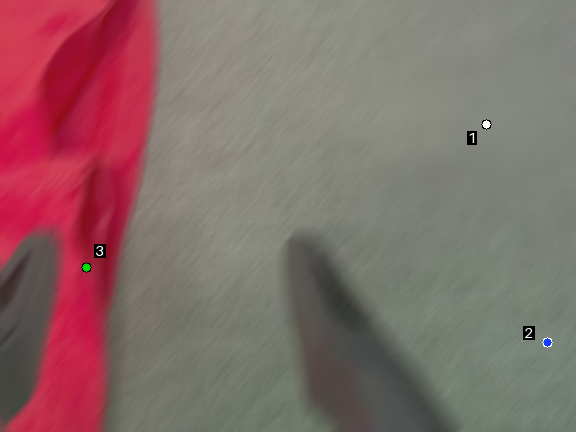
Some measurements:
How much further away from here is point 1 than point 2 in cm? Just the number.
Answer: 2.9
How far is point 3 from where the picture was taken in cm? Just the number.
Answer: 15.0
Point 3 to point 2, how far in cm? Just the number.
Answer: 11.7
